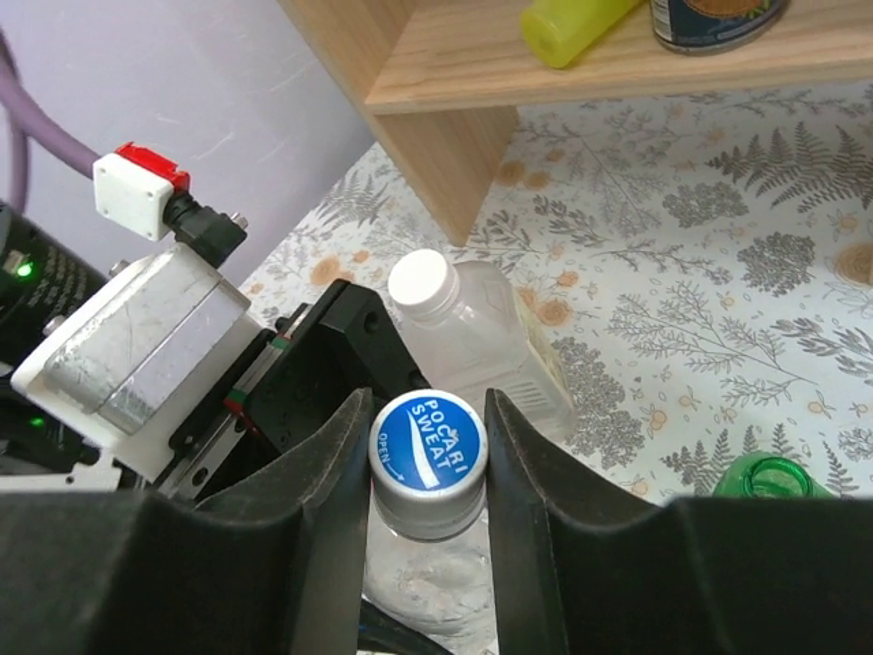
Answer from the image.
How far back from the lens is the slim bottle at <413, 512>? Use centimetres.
about 12.2 cm
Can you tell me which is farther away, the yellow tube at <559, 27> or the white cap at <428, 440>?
the yellow tube
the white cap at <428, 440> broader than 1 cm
yes
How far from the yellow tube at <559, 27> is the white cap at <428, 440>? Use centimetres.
about 30.7 cm
